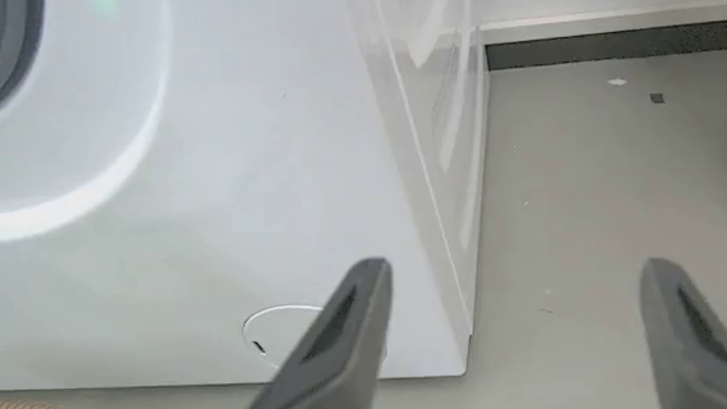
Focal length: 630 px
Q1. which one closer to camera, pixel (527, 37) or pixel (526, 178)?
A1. Pixel (526, 178)

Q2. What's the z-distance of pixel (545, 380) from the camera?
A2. Approx. 21.3 inches

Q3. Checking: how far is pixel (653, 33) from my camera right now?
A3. Approx. 32.2 inches

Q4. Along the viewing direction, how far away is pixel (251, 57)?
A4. Approx. 13.4 inches

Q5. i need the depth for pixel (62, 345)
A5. Approx. 23.5 inches

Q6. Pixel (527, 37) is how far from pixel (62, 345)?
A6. Approx. 26.0 inches

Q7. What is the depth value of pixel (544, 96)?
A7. Approx. 33.4 inches

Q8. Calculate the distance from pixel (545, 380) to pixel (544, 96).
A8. Approx. 17.5 inches

